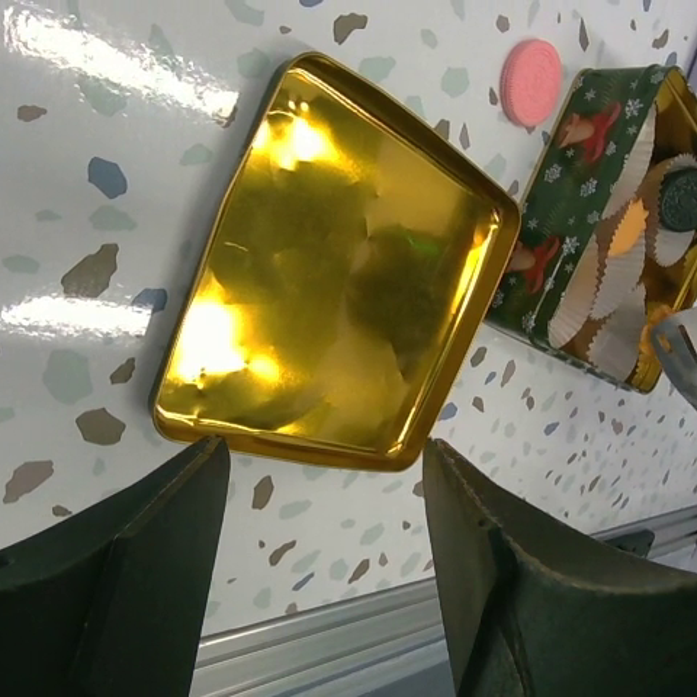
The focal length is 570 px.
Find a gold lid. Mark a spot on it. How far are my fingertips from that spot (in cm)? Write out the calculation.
Where the fingertips would meet: at (323, 446), depth ≈ 14.8 cm
Gold lid: at (331, 276), depth ≈ 28.2 cm
Forward = object depth - fingertip depth = 28.2 - 14.8 = 13.4 cm
Right of the fingertips ≈ -0.3 cm
Down from the fingertips ≈ -6.2 cm
Distance = √(forward² + right² + down²) = √(13.4² + (-0.3)² + (-6.2)²) = 14.8 cm
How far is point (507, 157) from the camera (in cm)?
32.9
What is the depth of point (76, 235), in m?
0.210
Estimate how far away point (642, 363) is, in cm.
44.0
